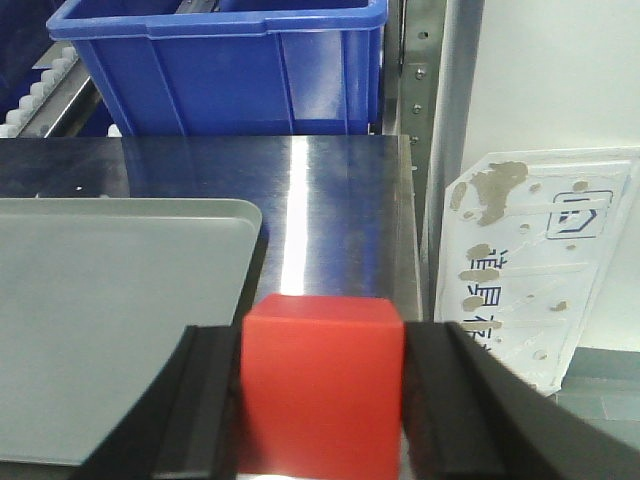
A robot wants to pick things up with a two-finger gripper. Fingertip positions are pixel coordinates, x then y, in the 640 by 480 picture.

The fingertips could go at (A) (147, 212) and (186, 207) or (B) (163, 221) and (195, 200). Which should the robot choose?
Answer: B

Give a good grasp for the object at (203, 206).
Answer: [[158, 225], [217, 195]]

